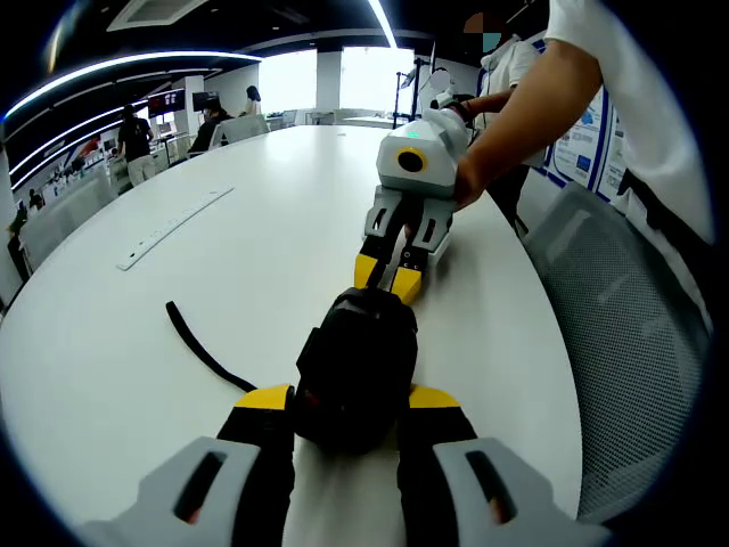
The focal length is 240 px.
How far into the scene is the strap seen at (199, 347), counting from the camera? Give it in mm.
168 millimeters.

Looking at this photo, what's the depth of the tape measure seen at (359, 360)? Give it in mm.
93 millimeters.

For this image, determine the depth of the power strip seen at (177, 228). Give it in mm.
324 millimeters.

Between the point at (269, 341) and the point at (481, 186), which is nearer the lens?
The point at (269, 341).

